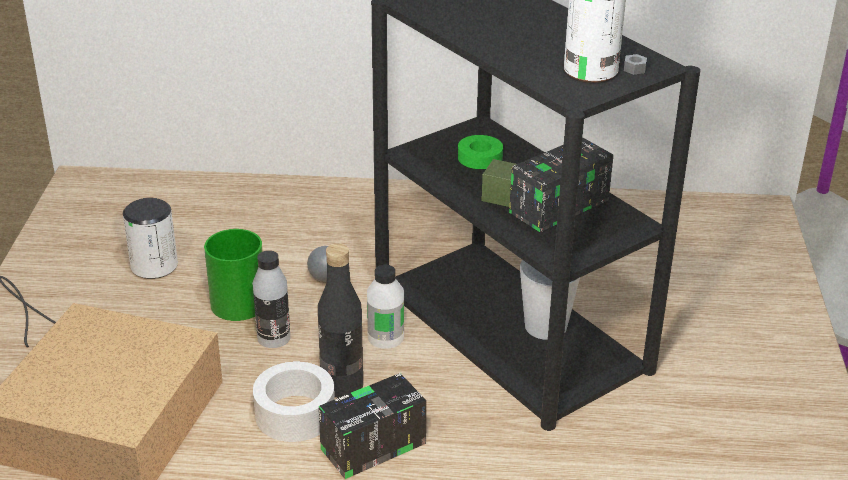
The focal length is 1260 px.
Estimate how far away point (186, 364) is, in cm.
167.8
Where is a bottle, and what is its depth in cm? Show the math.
Position in the image: (271, 302)
Edges: (254, 300), (287, 298)
Span in pixels = sqrt((287 - 254)^2 + (300 - 298)^2) = 33 px
True span ≈ 4.7 cm
Distance = focal length * true span / span in pixels = 1260 * 4.7 / 33 = 179.5 cm
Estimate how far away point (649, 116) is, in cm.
213.9
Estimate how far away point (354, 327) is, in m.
1.701
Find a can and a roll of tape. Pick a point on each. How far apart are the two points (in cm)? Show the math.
Can: pixel (150, 238), depth ≈ 194.1 cm
Roll of tape: pixel (288, 386), depth ≈ 175.2 cm
Offset in the image plane ≈ 31.0 cm
Depth offset = 194.1 - 175.2 = 18.9 cm
Distance = sqrt(offset in the image plane^2 + depth offset^2) = sqrt(31.0^2 + 18.9^2) = 36.3 cm
